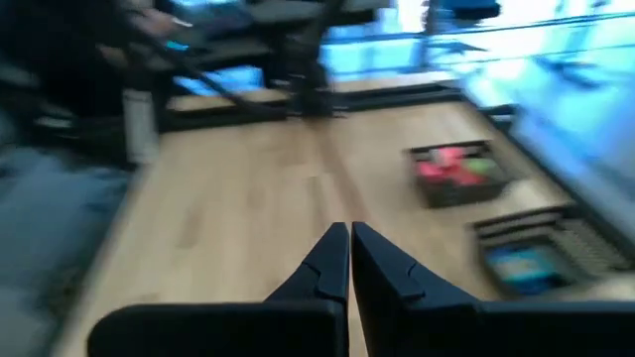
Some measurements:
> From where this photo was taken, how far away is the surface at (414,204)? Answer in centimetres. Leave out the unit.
53.1
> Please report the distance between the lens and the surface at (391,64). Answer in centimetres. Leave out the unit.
295.2
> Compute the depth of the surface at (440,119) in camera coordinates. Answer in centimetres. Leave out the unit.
73.3
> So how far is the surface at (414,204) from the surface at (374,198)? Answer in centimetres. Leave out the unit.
6.6
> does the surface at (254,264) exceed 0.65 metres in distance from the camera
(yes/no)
No
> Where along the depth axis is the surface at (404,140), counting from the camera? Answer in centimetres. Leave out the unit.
67.6
